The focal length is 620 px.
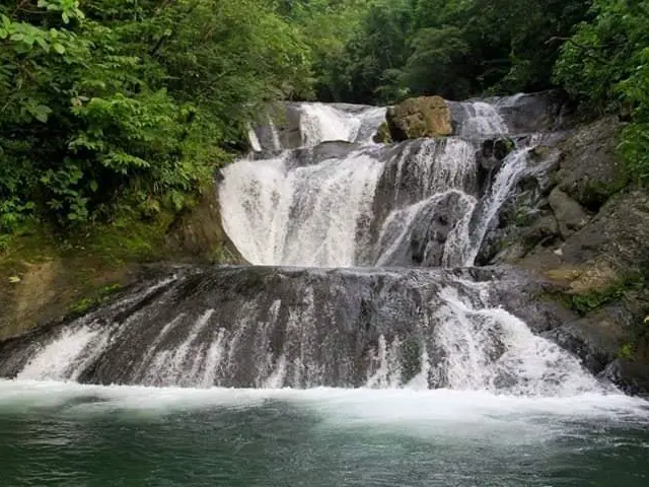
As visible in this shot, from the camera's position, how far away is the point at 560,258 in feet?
31.4

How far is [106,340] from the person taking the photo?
8.43m

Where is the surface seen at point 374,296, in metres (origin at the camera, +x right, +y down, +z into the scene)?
(0.72, 0.76, 8.79)

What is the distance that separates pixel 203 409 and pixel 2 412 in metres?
2.04

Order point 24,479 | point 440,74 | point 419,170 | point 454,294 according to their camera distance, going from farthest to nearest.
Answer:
point 440,74
point 419,170
point 454,294
point 24,479

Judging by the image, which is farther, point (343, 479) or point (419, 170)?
point (419, 170)

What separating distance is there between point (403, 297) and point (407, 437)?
342 centimetres

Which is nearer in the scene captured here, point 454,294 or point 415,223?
point 454,294

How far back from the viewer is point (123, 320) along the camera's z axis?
29.0 ft

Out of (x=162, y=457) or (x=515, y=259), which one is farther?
(x=515, y=259)

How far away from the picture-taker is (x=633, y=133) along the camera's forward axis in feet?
26.9

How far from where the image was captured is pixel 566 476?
452cm

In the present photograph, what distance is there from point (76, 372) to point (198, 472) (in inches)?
158

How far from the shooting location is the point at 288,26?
1443cm

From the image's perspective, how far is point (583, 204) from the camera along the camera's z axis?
10.3m

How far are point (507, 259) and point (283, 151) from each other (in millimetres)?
7366

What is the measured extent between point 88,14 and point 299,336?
7.70 metres

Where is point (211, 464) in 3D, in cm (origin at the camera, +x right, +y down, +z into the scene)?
(-89, 173, 482)

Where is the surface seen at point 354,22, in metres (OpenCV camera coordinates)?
(1.84, -13.59, 37.92)

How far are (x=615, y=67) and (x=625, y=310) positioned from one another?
544 cm

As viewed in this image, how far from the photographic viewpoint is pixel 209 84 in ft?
42.1

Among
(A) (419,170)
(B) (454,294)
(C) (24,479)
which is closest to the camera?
(C) (24,479)

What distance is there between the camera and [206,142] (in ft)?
41.9
